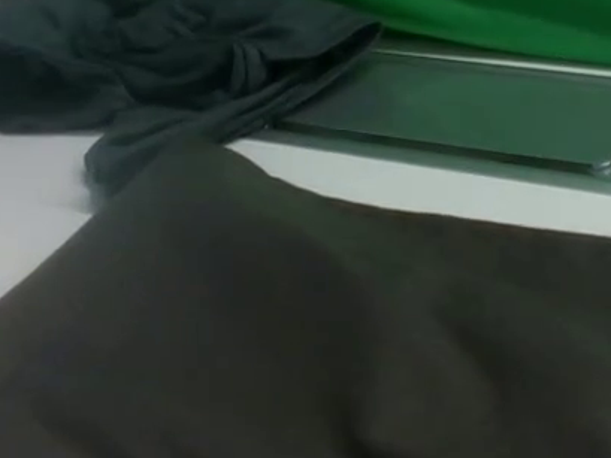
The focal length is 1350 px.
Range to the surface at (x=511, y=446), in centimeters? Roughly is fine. 49 centimeters
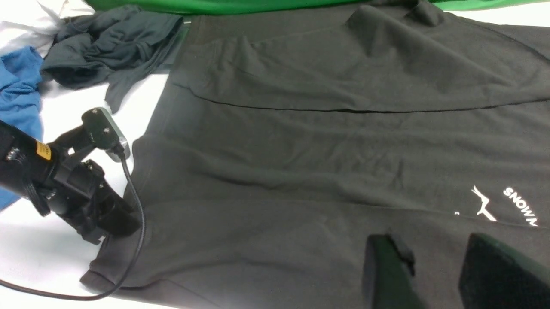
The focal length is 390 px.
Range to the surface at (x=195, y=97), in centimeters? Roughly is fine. 60 centimeters
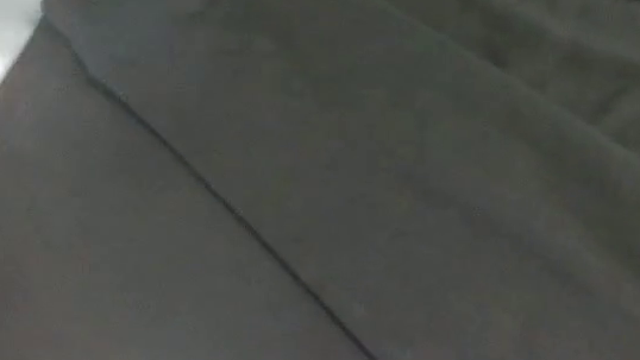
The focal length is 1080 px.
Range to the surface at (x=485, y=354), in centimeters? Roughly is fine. 44 centimeters
